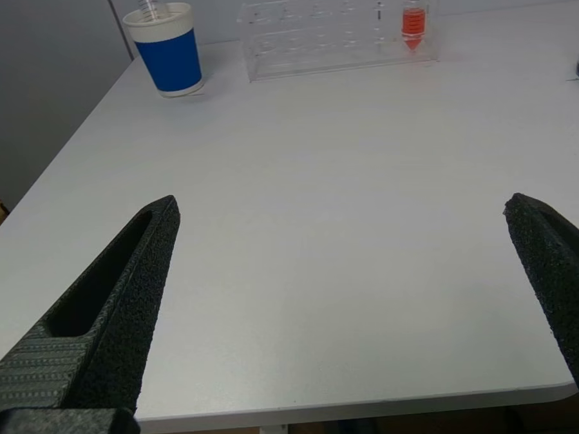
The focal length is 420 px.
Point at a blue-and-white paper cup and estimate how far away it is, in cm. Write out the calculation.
Location: (164, 36)
Opposite edges: (158, 19), (176, 96)
Apparent span = √((176 - 158)² + (96 - 19)²) = 79 px
Physical span ≈ 9.0 cm
Depth = focal length × physical span / apparent span = 420 × 9.0 / 79 = 47.8 cm
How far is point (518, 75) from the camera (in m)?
0.46
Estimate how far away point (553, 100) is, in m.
0.41
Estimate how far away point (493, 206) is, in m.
0.31
